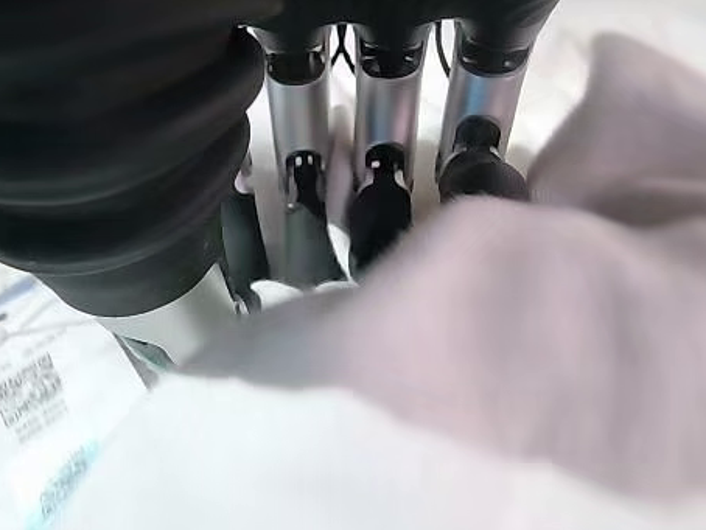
how far is it pixel (387, 400) to pixel (625, 501)
A. 3.6 inches B. 2.1 inches C. 1.2 inches
=> B
Pixel (24, 114) is it farther from camera than pixel (387, 400)?
A. Yes B. No
=> B
Estimate how far from the lens pixel (625, 501) is.
A. 2.9 inches B. 4.2 inches
=> B
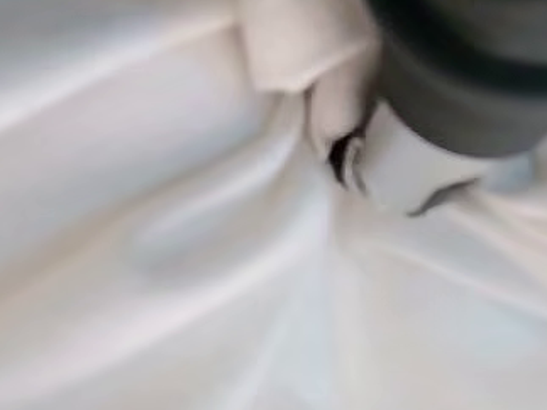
how far is it pixel (458, 99) to pixel (430, 180)
A. 1.0 inches B. 0.5 inches C. 0.2 inches
=> A
Pixel (512, 49) is it farther from camera than pixel (430, 180)?
A. Yes B. No
=> B
Estimate how far from the lens pixel (458, 99) is.
A. 3.5 inches B. 6.3 inches
=> A
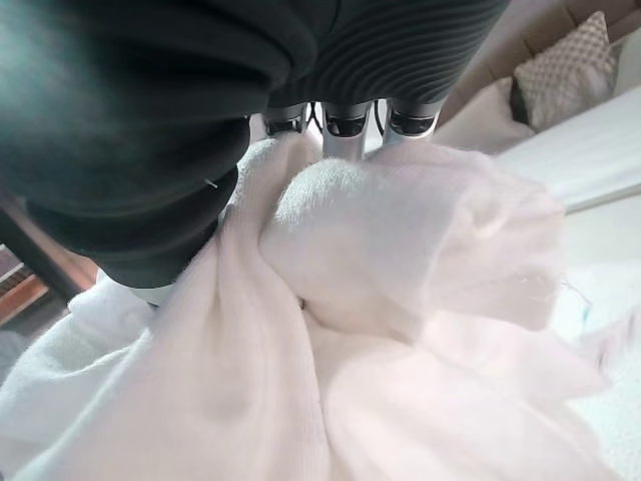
how far is it pixel (115, 258) to pixel (291, 156)
A. 2.2 inches B. 1.0 inches C. 4.7 inches D. 10.1 inches
=> A
Pixel (527, 253) is it farther from camera than pixel (115, 258)?
A. No B. Yes
=> B
Estimate how far from the lens pixel (141, 202) is.
A. 1.3 inches B. 1.9 inches C. 2.7 inches
=> C
